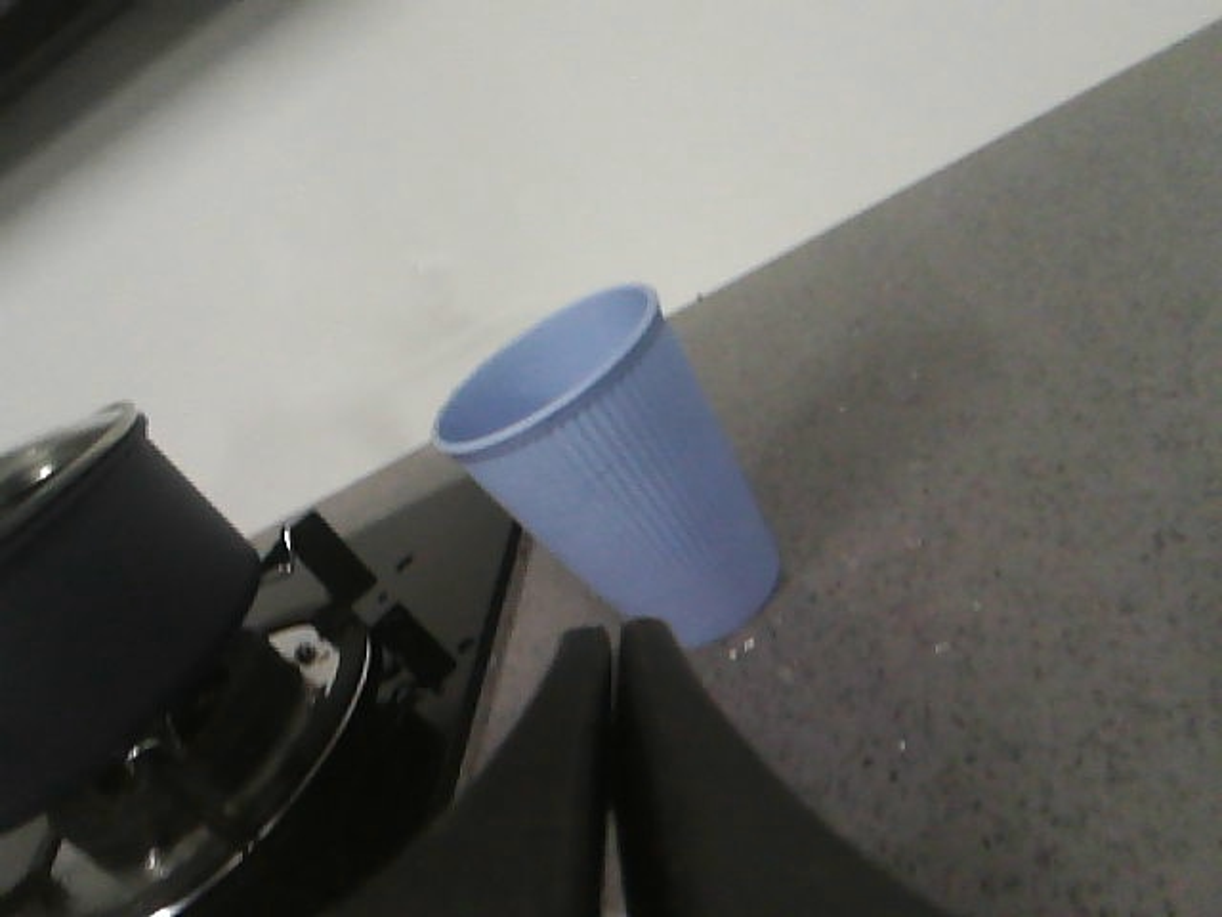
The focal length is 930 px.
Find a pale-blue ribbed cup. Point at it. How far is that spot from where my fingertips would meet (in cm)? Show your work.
Where the fingertips would meet: at (623, 692), depth ≈ 11.7 cm
Pale-blue ribbed cup: at (583, 425), depth ≈ 25.5 cm
Ahead = object depth - fingertip depth = 25.5 - 11.7 = 13.8 cm
Right of the fingertips ≈ -1.0 cm
Down from the fingertips ≈ -3.6 cm
Total distance = sqrt(ahead^2 + right^2 + down^2) = sqrt(13.8^2 + (-1.0)^2 + (-3.6)^2) = 14.3 cm
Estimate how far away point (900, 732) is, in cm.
24.1
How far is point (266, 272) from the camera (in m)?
0.58
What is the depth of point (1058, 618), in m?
0.24
